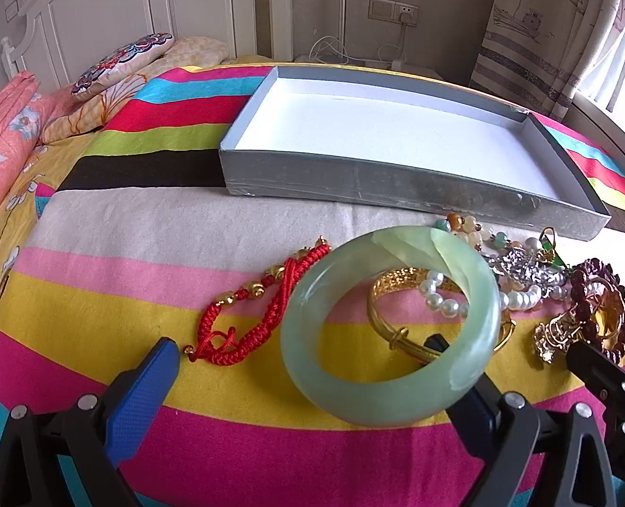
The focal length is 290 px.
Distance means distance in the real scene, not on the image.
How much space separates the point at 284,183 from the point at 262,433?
0.123 meters

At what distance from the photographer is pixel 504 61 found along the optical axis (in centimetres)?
53.8

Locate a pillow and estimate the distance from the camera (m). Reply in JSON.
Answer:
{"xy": [122, 61], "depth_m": 0.546}

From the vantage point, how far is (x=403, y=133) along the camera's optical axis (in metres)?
0.219

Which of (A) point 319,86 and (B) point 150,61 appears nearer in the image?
(A) point 319,86

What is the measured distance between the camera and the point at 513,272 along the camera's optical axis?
12.6 centimetres

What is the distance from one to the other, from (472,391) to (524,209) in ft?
0.435

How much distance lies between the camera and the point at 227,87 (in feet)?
0.937

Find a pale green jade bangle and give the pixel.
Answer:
[389, 326]

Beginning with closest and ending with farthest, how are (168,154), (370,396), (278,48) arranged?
1. (370,396)
2. (168,154)
3. (278,48)

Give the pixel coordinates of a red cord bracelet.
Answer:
(254,312)

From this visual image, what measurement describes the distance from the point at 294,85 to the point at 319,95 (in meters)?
0.028

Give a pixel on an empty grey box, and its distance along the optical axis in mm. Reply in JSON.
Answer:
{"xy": [396, 184], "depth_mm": 149}

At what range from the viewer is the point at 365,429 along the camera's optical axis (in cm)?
9.5

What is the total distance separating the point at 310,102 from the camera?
249 millimetres

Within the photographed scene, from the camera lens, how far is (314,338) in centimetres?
9.8

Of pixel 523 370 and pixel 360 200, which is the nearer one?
pixel 523 370

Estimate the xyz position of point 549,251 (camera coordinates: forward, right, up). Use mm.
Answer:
(137, 148, 2)

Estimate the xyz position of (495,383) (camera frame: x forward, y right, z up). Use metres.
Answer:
(0.103, 0.084, -0.058)

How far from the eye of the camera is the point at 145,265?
13.6 centimetres

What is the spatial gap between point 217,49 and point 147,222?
0.914m
